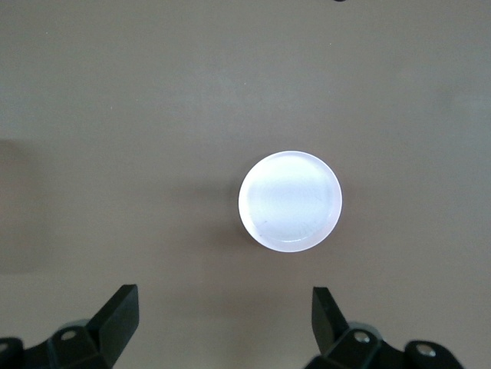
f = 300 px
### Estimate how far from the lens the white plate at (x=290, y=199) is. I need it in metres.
Roughly 0.547m from the viewpoint.

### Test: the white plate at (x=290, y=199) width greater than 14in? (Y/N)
N

